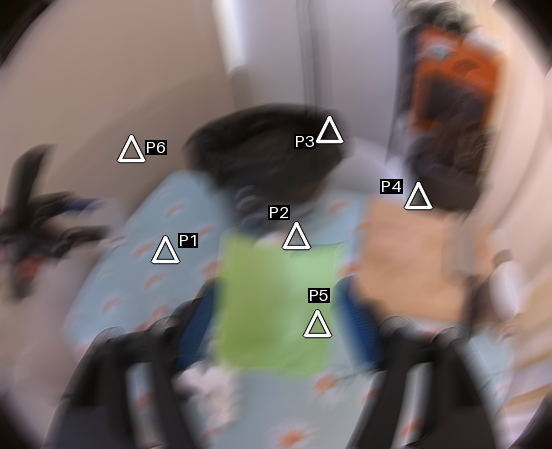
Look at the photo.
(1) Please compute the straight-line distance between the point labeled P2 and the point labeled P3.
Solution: 20.6 centimeters
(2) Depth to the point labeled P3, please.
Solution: 32.3 centimeters
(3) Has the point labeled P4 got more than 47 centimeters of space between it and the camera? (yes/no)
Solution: yes
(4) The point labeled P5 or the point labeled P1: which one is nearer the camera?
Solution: the point labeled P5
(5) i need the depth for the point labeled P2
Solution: 40.6 centimeters
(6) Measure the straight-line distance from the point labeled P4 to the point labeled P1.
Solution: 97.5 centimeters
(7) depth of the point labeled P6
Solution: 48.6 centimeters
